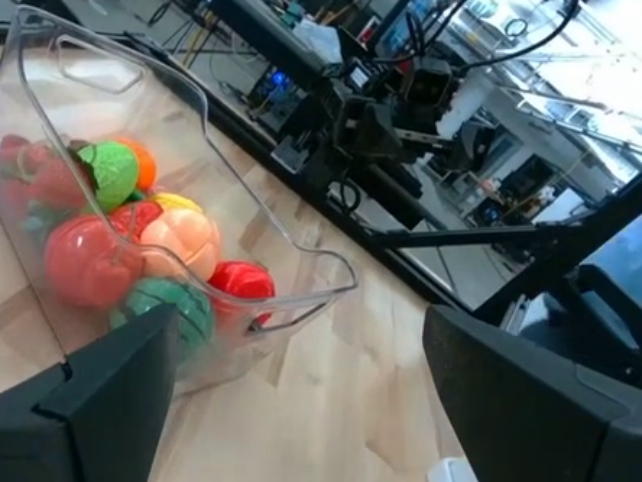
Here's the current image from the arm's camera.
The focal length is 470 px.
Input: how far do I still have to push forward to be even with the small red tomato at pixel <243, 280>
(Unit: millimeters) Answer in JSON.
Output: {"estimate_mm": 181}
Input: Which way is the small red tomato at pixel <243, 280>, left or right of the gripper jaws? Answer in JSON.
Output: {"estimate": "left"}
